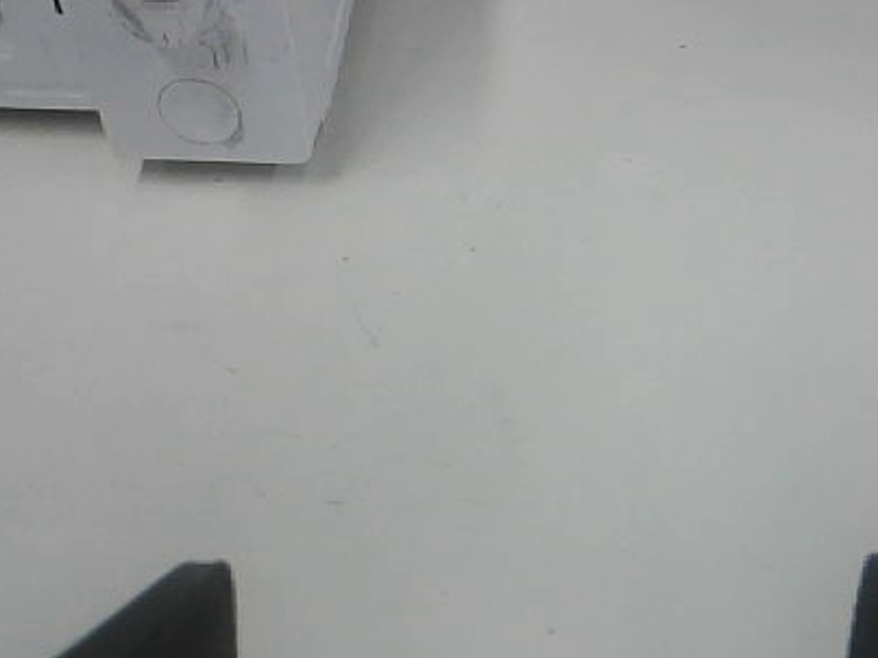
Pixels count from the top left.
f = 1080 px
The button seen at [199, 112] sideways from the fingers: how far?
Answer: left by 6 in
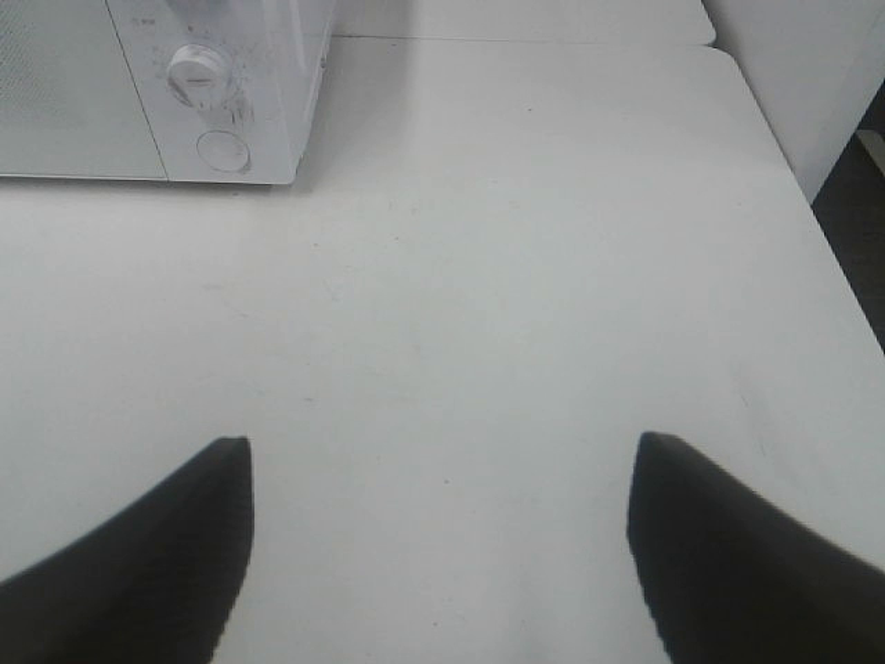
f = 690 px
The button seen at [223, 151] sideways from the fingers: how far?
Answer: left by 6 in
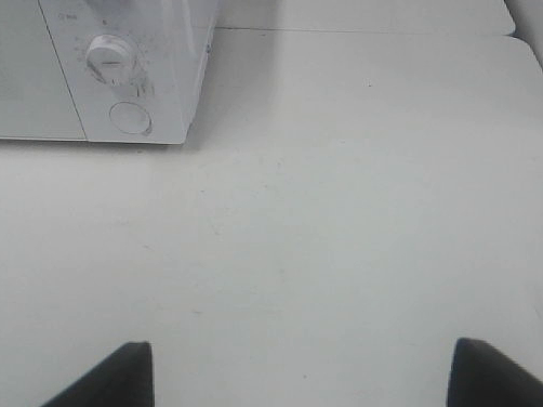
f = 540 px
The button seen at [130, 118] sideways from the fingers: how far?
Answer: left by 6 in
